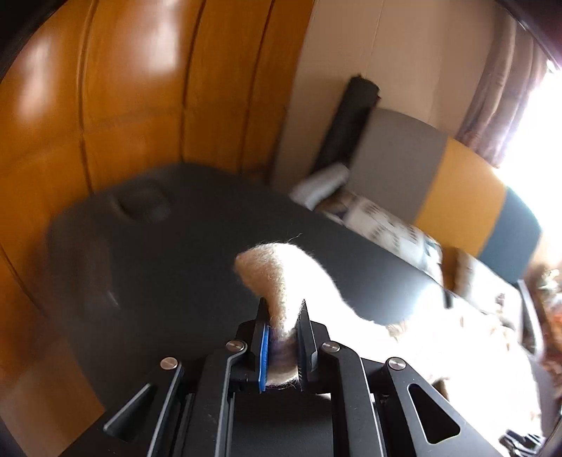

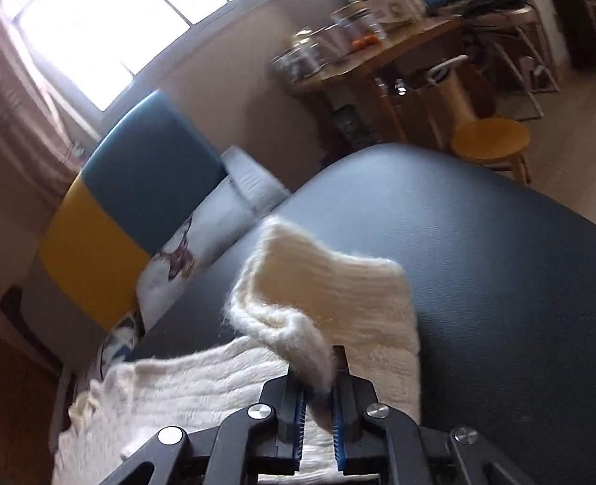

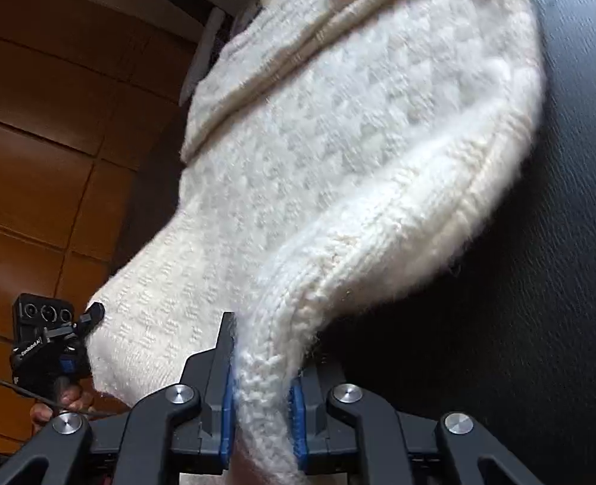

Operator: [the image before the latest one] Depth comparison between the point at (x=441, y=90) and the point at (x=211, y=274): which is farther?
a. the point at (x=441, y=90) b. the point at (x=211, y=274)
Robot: a
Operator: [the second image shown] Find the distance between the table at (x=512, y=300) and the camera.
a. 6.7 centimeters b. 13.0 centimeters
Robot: b
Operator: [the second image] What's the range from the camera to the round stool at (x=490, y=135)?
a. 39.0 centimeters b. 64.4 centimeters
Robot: b
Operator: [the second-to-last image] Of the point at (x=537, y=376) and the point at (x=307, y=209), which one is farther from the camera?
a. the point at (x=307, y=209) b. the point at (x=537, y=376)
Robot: a
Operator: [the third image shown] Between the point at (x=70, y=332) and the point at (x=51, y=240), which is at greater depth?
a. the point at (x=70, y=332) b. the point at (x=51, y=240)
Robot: b
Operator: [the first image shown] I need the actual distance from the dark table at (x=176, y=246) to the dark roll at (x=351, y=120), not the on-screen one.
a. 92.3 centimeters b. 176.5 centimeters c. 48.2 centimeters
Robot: a
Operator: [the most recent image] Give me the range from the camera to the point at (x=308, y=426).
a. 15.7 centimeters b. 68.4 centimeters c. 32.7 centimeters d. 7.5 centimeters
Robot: d
